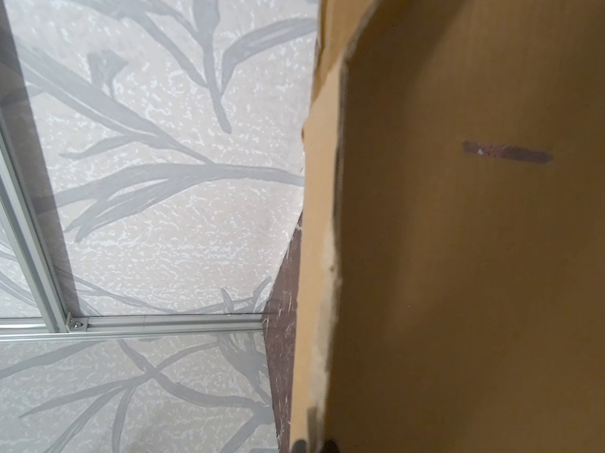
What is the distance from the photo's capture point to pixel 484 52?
141 mm

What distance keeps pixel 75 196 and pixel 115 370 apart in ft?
1.162

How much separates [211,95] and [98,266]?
1.201 feet

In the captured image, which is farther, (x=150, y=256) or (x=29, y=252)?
(x=150, y=256)

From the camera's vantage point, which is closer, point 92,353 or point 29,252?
point 29,252

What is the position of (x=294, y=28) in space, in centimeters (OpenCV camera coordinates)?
(-0.8, -20.5, 41.1)

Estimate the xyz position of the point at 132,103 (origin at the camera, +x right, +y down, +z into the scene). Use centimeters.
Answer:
(-20.3, -13.6, 43.9)

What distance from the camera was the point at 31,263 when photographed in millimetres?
534

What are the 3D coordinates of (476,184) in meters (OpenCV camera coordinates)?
(0.071, -0.016, 0.142)

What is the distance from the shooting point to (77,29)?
1.241ft

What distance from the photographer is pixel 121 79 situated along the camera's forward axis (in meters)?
0.419

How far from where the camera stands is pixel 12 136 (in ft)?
1.434

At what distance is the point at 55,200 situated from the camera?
1.668 feet

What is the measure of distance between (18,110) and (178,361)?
0.501m

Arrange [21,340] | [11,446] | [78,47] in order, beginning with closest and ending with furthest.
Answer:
[78,47] → [11,446] → [21,340]

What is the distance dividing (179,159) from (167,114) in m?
0.065

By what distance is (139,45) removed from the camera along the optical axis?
15.66 inches

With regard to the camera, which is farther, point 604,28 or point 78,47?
point 78,47

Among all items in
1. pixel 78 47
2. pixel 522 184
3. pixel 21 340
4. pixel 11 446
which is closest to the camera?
pixel 522 184

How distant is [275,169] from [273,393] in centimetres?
39.4

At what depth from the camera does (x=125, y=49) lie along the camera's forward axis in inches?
15.65

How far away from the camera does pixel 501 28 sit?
14.2 centimetres

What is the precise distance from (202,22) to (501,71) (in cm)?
34.3
